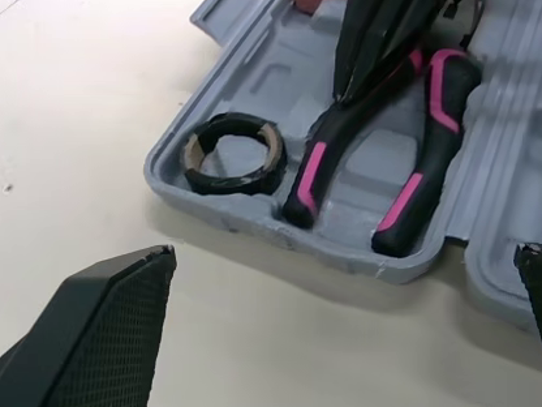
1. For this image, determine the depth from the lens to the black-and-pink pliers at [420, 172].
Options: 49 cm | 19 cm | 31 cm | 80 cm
19 cm
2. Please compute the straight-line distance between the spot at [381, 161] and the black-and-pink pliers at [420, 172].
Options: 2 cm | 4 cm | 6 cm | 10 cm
2 cm
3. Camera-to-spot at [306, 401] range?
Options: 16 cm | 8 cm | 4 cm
16 cm
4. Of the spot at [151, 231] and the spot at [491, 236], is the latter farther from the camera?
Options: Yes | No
No
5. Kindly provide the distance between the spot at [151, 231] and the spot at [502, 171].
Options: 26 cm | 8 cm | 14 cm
14 cm
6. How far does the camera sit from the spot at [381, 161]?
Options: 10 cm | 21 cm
21 cm
